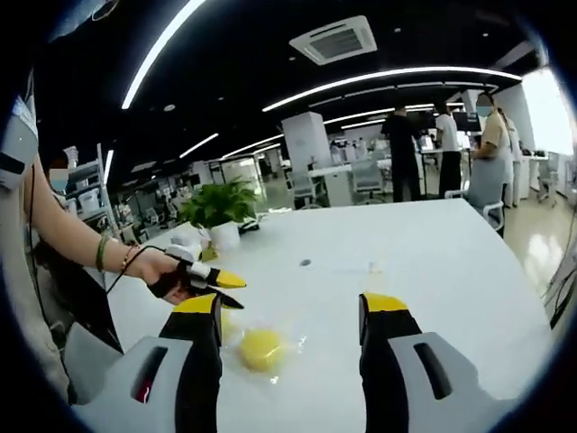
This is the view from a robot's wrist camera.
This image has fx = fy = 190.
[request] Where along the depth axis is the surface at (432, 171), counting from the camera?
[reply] 402.4 centimetres.
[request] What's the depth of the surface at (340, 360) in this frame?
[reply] 24.4 centimetres.
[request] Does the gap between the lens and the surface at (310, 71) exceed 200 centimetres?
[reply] Yes.
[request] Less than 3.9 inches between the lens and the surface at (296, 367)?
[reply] No.
